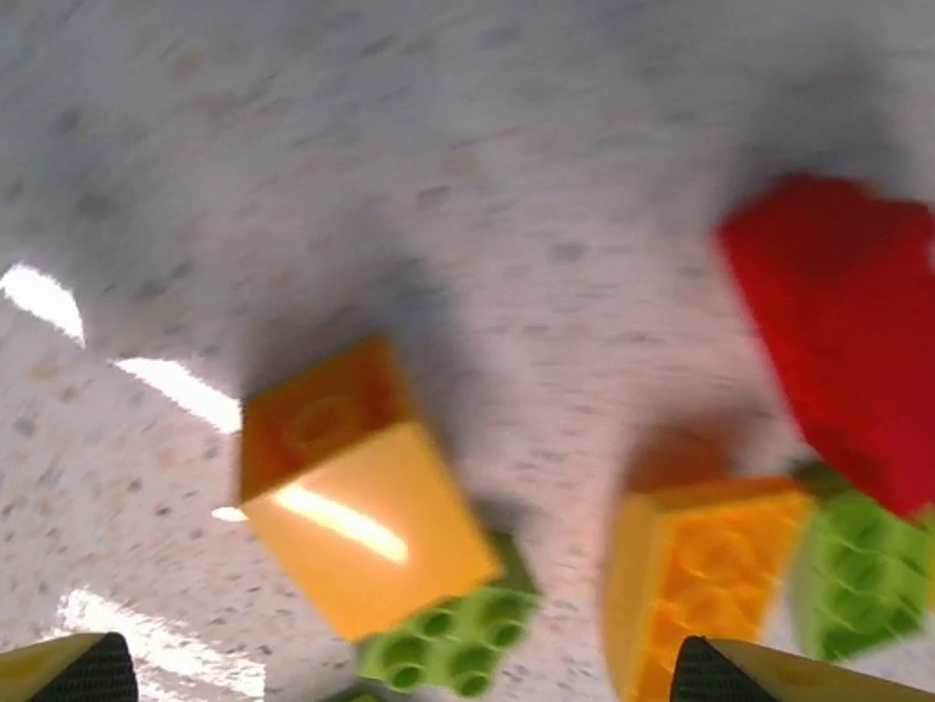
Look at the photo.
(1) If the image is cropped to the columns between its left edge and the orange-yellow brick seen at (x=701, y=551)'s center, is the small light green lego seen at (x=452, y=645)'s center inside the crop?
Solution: yes
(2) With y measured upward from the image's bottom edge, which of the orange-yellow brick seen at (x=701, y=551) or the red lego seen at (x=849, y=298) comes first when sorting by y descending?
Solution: the red lego
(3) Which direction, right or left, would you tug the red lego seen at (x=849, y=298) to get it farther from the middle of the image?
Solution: right
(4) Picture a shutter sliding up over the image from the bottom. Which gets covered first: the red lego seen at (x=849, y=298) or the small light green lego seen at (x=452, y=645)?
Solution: the small light green lego
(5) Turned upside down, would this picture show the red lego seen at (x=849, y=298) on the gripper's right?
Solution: no
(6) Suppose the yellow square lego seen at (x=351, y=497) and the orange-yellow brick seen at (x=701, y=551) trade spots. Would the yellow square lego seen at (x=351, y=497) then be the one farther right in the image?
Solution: yes
